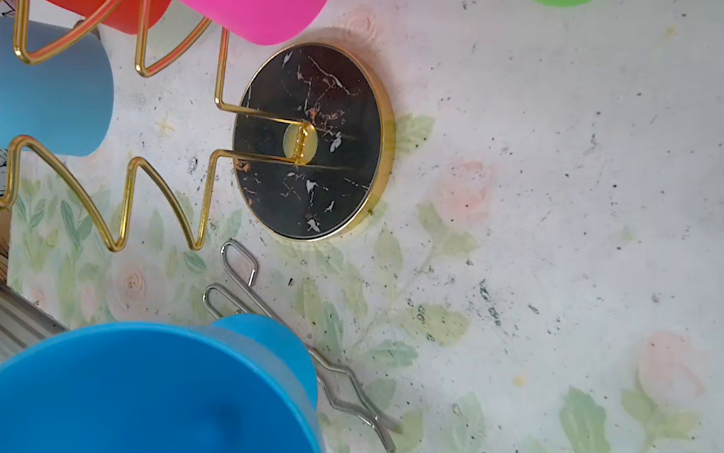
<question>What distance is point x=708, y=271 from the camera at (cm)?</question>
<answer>28.6 centimeters.</answer>
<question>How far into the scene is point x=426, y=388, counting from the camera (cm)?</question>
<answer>36.9 centimeters.</answer>
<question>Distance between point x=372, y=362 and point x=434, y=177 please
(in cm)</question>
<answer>15.0 centimeters.</answer>
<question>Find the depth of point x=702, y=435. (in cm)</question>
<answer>29.0 centimeters.</answer>
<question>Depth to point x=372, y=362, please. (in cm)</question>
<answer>39.1 centimeters.</answer>
